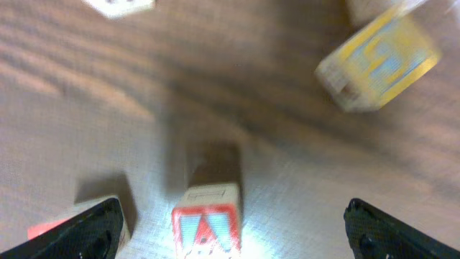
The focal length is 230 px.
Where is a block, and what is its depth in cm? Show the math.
Position in the image: (389, 55)
Endpoints: (355, 34), (400, 93)
Size in pixels = sqrt((400 - 355)^2 + (93 - 34)^2) = 74 px
Actual size ≈ 3.1 cm
Depth = focal length * actual size / size in pixels = 230 * 3.1 / 74 = 9.6 cm
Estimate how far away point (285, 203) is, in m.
0.135
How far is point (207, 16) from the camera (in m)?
0.131
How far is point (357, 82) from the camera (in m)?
0.099
